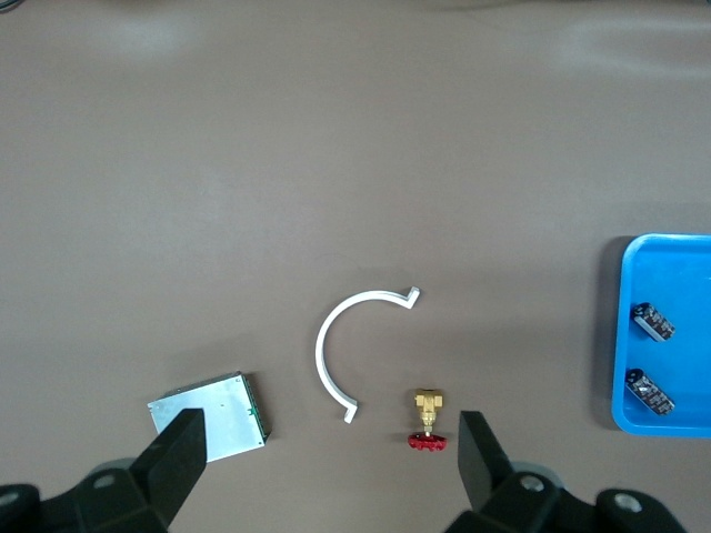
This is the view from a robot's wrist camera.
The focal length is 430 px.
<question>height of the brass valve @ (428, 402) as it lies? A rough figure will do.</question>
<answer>3 centimeters</answer>
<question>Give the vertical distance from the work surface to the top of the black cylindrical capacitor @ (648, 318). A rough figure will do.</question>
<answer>3 centimeters</answer>
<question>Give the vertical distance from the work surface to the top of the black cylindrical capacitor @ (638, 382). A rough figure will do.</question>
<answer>3 centimeters</answer>
